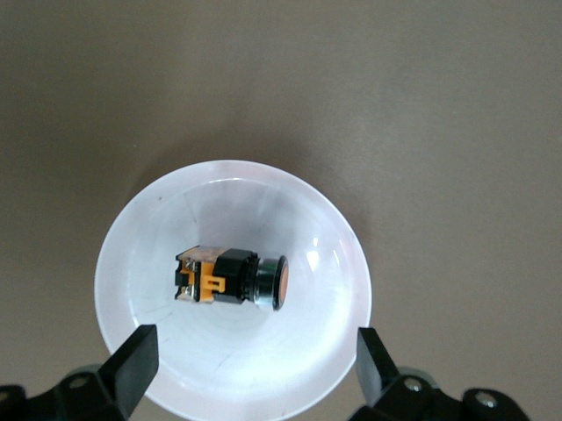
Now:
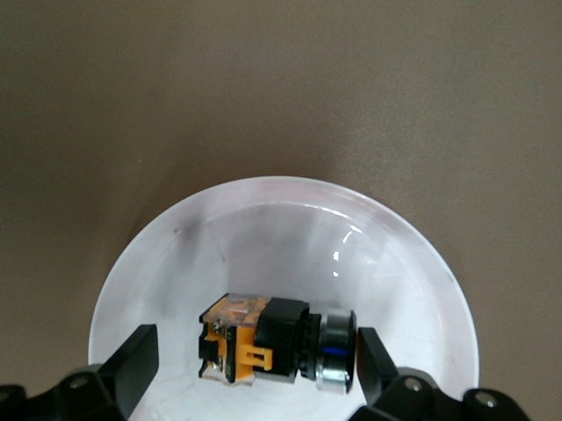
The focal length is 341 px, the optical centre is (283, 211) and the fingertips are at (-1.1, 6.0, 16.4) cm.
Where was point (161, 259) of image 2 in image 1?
[148, 219]
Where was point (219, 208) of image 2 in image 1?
[193, 182]
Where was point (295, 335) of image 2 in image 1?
[241, 269]
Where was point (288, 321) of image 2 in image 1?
[237, 260]
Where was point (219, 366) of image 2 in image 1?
[189, 291]
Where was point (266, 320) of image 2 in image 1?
[222, 260]
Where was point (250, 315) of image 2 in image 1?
[212, 256]
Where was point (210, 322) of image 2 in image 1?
[183, 260]
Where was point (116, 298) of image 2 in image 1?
[115, 246]
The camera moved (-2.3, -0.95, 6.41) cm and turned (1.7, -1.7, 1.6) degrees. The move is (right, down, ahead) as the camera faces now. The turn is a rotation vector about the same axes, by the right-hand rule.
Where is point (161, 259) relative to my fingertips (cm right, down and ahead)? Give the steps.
Match in image 1: (148, 219)
Lens distortion: small
Without the rotation = (148, 219) rotated by (-1.7, 1.7, -1.6) degrees = (160, 233)
Parallax in y = 233 − 259 = -26 px
Pixels from centre = 233 − 211 = 22 px
Depth = (focal length × move down − pixels from centre × move ahead) / parallax = (341 × (-0.95) − 22 × 6.41) / (-26) = (-323.95 − 141.02) / (-26) = -464.97 / (-26) = 17.9 cm
Right of the camera = (x − centre x) × depth / focal length = (161 − 283) × 17.9 / 341 = -6.4 cm
Down from the camera = (y − centre y) × depth / focal length = (259 − 211) × 17.9 / 341 = 2.5 cm
From the fingertips = (right, down, depth) − fingertips = (-6.4, 2.5, 17.9) − (-1.1, 6.0, 16.4) = (-5.3, -3.5, 1.5) cm
Would closing now pinch that exact spot? no
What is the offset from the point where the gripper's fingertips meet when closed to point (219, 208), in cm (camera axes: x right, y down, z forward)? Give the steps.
Match in image 1: (193, 182)
Lens distortion: small
Without the rotation = (193, 182) rotated by (-1.7, 1.7, -1.6) degrees = (203, 195)
Parallax in x = 203 − 219 = -16 px
Pixels from centre = 203 − 283 = -80 px
Depth = (focal length × move right − pixels from centre × move ahead) / parallax = (341 × (-2.3) − (-80) × 6.41) / (-16) = (-784.3 − (-512.8)) / (-16) = -271.5 / (-16) = 17.0 cm
Right of the camera = (x − centre x) × depth / focal length = (219 − 283) × 17.0 / 341 = -3.2 cm
Down from the camera = (y − centre y) × depth / focal length = (208 − 211) × 17.0 / 341 = -0.1 cm
From the fingertips = (right, down, depth) − fingertips = (-3.2, -0.1, 17.0) − (-1.1, 6.0, 16.4) = (-2.1, -6.1, 0.6) cm
Would closing now pinch that exact spot? no
